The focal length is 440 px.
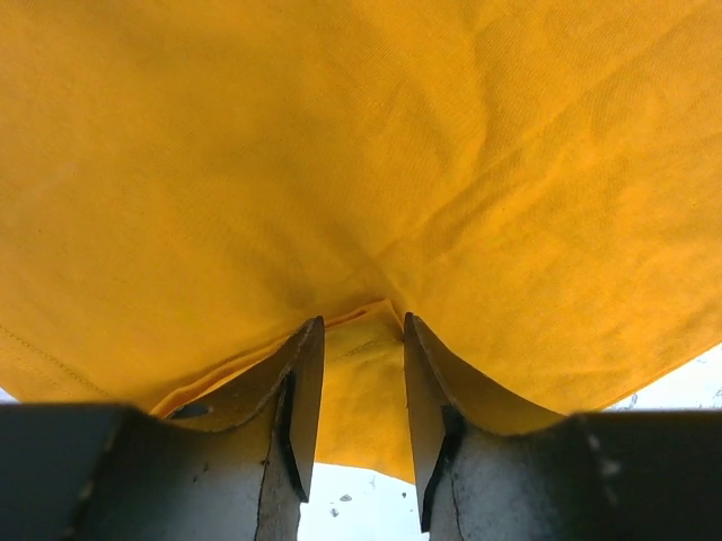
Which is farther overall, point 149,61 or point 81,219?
point 81,219

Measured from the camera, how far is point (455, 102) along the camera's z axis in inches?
4.74

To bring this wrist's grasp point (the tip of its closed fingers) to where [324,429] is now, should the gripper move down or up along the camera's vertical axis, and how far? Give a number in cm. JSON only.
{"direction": "down", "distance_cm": 4.5}

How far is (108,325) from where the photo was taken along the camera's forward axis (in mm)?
160

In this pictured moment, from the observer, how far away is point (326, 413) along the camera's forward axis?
0.17 metres

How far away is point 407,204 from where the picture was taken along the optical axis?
13.5 cm

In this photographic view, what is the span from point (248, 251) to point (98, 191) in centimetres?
5.0

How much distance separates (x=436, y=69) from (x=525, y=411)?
0.09 metres

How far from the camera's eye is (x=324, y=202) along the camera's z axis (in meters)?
0.14

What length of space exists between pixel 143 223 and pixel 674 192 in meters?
0.17

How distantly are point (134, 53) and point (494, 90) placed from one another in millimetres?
97

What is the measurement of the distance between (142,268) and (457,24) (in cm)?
12.3

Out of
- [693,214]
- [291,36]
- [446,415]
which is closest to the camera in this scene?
[446,415]

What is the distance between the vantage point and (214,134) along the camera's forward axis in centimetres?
12.7

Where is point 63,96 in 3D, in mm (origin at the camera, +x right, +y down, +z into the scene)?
(-87, -50, 125)

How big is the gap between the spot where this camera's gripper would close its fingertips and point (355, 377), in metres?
0.03

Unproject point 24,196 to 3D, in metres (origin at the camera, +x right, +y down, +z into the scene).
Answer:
(-0.110, -0.024, 0.140)

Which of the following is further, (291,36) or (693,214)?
(693,214)

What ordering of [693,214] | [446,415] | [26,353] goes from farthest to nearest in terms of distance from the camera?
[26,353] → [693,214] → [446,415]

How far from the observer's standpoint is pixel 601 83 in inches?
4.63

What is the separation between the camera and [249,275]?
0.15 m

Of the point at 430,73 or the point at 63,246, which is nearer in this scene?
the point at 430,73

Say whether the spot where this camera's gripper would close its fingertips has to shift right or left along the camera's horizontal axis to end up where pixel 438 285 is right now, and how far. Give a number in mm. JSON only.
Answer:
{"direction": "right", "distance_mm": 26}

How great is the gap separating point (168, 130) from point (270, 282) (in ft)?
0.18

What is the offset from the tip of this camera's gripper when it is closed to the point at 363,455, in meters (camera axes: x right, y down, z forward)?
(0.000, 0.057, 0.032)

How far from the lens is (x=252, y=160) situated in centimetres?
13.0

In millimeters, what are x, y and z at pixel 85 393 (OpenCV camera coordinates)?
(-112, 48, 173)
